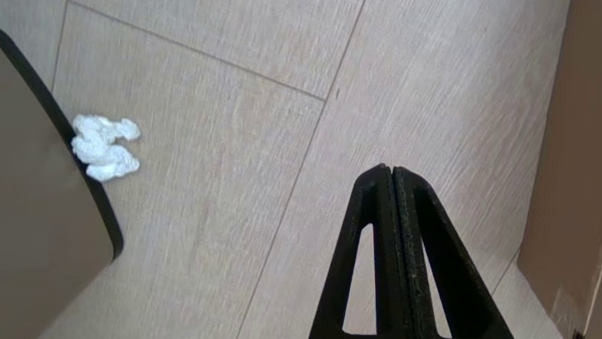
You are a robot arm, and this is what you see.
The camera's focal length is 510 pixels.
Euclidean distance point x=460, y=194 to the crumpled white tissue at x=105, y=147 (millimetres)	289
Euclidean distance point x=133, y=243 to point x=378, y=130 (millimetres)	237
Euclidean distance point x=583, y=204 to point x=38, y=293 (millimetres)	364
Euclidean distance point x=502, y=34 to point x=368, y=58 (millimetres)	101
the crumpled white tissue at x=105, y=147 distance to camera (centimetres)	41.4
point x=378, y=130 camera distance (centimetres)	40.5
